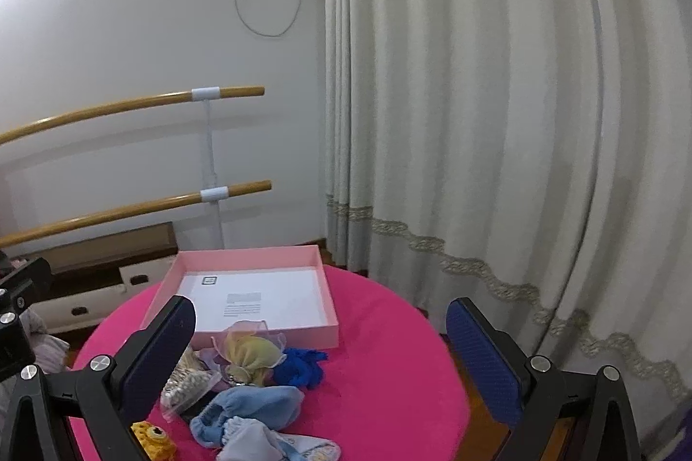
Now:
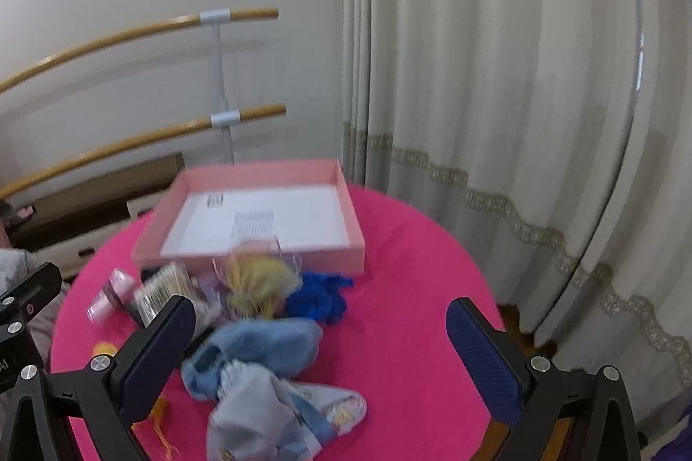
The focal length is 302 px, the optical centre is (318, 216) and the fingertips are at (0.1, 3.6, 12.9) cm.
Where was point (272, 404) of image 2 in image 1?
[265, 446]
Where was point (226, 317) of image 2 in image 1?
[225, 383]
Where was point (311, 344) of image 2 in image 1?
[294, 405]
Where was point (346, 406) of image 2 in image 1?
[323, 451]
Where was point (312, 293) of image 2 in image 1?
[294, 365]
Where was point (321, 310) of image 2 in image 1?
[301, 379]
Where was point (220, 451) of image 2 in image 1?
out of view
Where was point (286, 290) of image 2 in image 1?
[273, 363]
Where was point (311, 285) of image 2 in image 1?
[294, 359]
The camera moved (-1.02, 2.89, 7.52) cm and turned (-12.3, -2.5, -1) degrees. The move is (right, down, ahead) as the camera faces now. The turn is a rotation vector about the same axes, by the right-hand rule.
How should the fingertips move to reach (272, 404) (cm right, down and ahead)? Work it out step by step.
Match in image 1: (265, 446)
Lens distortion: too large to triangulate
Estimated depth ≈ 16.9 cm
Right of the camera ≈ -3.0 cm
Down from the camera ≈ 12.4 cm
Offset = (right, down, depth) − fingertips = (-3.0, 12.4, 16.9) − (0.1, 3.6, 12.9) = (-3.1, 8.8, 4.0) cm
Between the fingers? no
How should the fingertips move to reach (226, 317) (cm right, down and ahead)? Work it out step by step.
Match in image 1: (225, 383)
Lens distortion: too large to triangulate
Estimated depth ≈ 25.9 cm
Right of the camera ≈ -8.6 cm
Down from the camera ≈ 9.4 cm
Offset = (right, down, depth) − fingertips = (-8.6, 9.4, 25.9) − (0.1, 3.6, 12.9) = (-8.7, 5.8, 13.0) cm
Between the fingers? no
